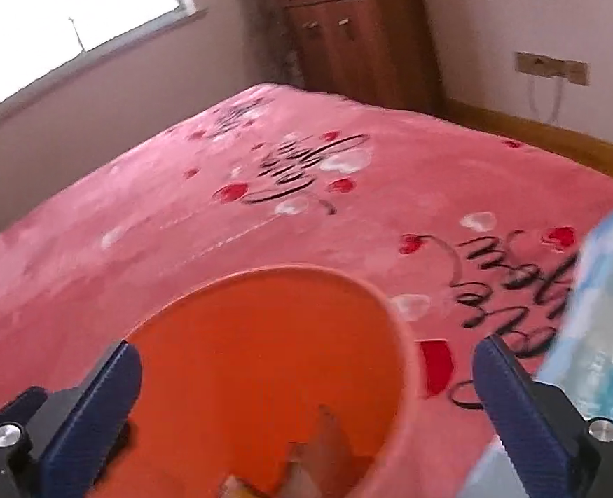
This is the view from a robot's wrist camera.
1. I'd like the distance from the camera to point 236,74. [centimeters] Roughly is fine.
261
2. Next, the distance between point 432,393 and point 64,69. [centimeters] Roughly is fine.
261
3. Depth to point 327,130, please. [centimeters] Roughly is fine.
104
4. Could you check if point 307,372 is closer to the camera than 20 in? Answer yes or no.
Yes
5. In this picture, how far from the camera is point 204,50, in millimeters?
2455
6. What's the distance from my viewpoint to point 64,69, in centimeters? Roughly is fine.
212
